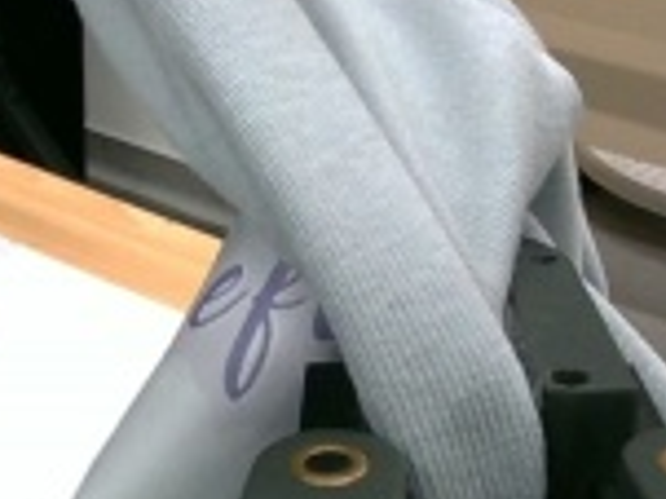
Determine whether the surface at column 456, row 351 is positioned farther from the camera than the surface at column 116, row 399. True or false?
false
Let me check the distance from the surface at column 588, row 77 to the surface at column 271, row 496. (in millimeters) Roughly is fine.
approximately 1386 millimetres
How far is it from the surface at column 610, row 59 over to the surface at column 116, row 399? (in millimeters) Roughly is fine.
approximately 1107 millimetres
